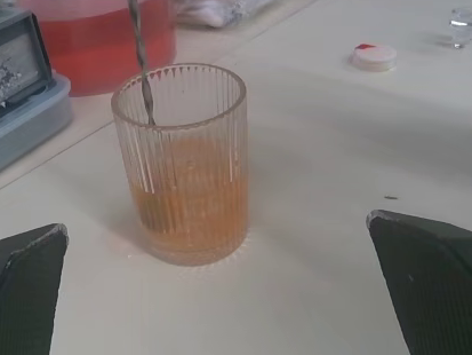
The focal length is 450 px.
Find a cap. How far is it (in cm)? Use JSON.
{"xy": [372, 55], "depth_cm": 40.7}
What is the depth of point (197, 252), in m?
0.260
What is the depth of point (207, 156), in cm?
21.9
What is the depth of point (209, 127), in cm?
20.9
